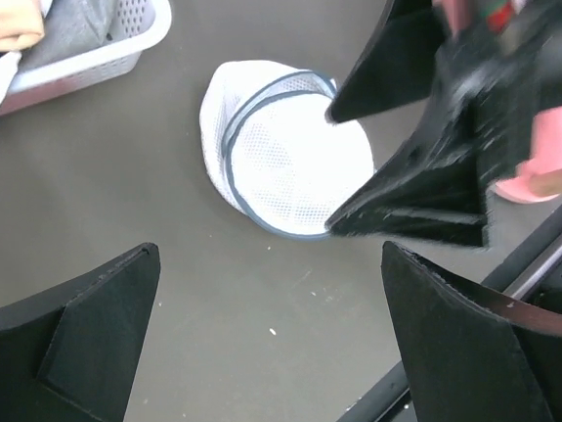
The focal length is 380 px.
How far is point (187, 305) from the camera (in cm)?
39.7
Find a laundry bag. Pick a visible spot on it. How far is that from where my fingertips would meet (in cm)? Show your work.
Where the fingertips would meet: at (268, 251), depth ≈ 14.9 cm
Laundry bag: at (285, 166), depth ≈ 40.4 cm
Ahead = object depth - fingertip depth = 40.4 - 14.9 = 25.5 cm
Right of the fingertips ≈ 2.0 cm
Down from the fingertips ≈ -5.6 cm
Total distance = √(ahead² + right² + down²) = √(25.5² + 2.0² + (-5.6)²) = 26.2 cm
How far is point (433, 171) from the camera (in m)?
0.148
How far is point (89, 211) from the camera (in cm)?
39.2
